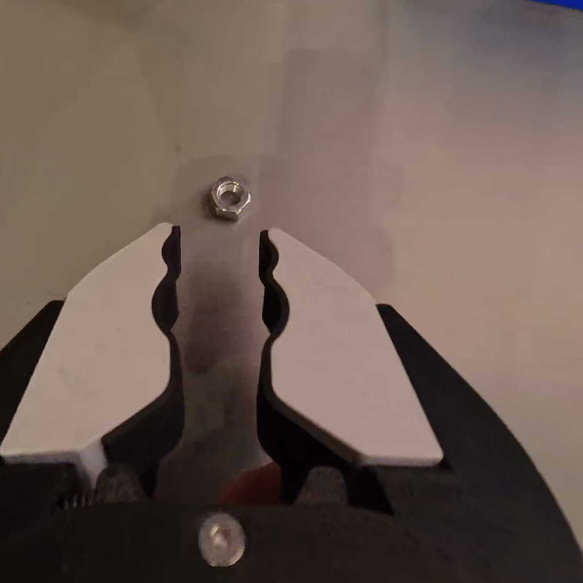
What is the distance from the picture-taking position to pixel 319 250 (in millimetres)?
179

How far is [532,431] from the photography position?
0.18 m

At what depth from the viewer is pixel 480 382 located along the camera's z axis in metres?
0.18

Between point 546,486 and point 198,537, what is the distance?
5.2 centimetres

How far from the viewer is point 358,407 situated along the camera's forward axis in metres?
0.08

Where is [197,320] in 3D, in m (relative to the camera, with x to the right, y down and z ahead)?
(-0.040, 0.011, 0.160)

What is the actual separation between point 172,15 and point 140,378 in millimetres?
195

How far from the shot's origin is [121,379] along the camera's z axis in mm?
72

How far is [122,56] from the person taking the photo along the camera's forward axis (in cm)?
17.5

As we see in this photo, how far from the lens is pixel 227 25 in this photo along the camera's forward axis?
19.1 centimetres

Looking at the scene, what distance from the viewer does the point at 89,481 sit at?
0.06 metres

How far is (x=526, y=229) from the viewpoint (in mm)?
204

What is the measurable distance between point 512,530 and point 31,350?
3.31 inches

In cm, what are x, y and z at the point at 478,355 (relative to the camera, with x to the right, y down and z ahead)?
(7.3, 2.5, 18.5)

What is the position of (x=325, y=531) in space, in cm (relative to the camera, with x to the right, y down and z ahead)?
(0.3, 3.0, 5.5)

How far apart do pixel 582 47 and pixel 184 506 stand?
0.29m
